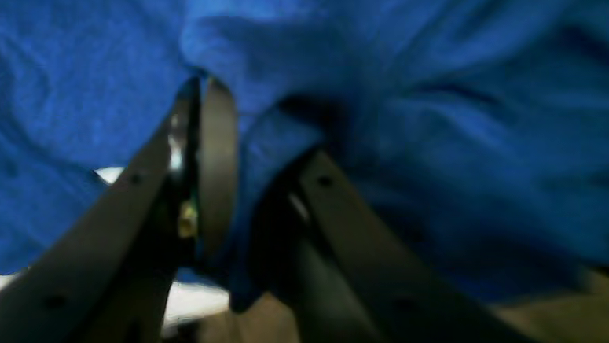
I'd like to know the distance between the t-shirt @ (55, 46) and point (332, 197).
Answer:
0.134 metres
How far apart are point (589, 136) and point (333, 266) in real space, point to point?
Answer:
0.141 metres
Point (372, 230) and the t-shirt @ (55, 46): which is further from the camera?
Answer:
the t-shirt @ (55, 46)
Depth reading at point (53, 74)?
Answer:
0.153 metres
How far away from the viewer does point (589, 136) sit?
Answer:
0.170 metres
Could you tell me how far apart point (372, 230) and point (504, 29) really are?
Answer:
0.121 metres
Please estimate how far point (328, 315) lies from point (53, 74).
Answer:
0.143 metres
